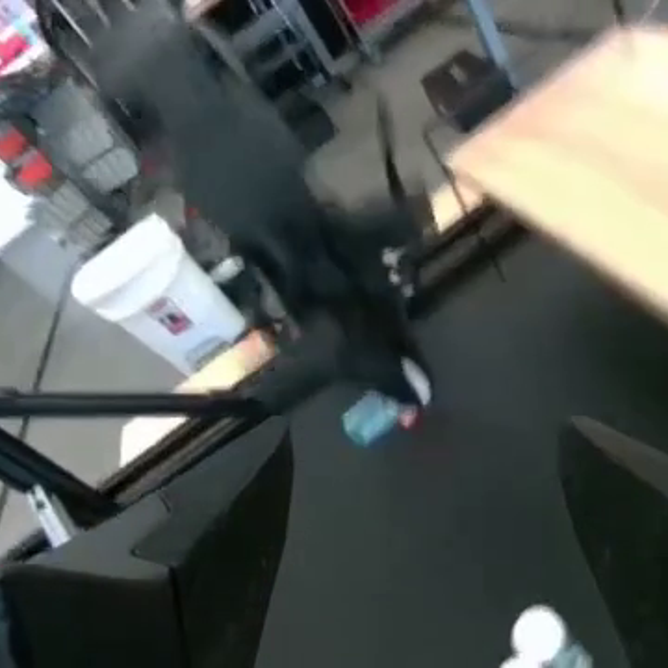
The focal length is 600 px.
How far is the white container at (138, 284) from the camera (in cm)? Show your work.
Real span ≈ 38.3 cm
Edges: (127, 329), (200, 269)
Span in pixels = √((200 − 127)² + (329 − 269)²) = 94 px
Distance from the camera = focal length × real span ÷ span in pixels = 600 × 38.3 ÷ 94 = 244.5 cm
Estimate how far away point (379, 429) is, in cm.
55.6
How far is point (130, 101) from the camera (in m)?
0.316
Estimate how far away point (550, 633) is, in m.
0.307
